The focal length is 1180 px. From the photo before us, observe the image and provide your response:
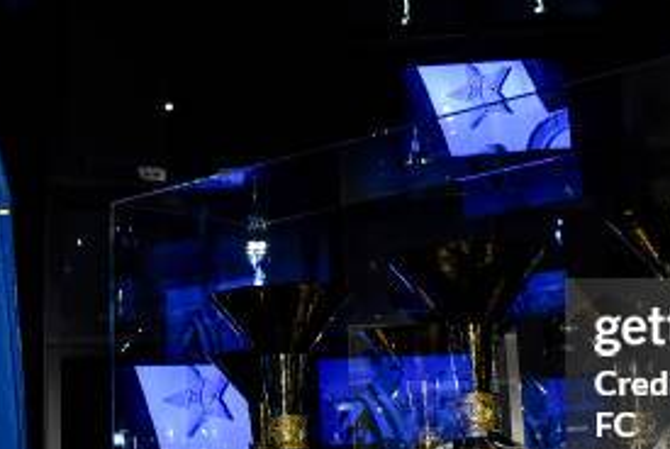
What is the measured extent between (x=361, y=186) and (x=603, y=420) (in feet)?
2.69

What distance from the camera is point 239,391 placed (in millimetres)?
2672

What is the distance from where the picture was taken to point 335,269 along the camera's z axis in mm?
2614

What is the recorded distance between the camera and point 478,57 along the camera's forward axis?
5118 mm

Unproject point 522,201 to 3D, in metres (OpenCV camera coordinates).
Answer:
(0.38, -0.05, 2.33)

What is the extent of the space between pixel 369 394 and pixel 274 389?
20cm

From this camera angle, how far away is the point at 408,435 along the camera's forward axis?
239 cm

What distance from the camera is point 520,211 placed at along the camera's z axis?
2.33 m

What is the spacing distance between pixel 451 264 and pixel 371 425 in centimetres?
48

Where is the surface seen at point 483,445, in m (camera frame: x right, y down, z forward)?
(0.26, 0.38, 2.02)

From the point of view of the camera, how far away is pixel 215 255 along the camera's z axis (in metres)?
2.81

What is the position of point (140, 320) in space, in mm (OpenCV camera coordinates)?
(-460, 229, 2849)

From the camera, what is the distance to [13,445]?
1138 millimetres

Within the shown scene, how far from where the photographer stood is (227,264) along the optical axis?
9.17ft

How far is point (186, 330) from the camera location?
2.78m
